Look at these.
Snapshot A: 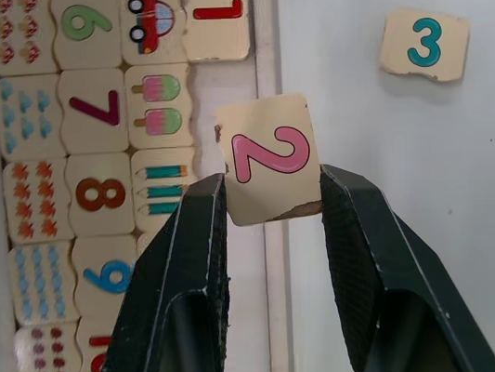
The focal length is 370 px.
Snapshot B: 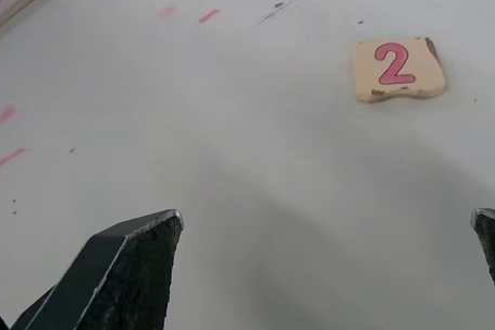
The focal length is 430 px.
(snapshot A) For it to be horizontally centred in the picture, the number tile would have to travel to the left.
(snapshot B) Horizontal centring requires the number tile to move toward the left.
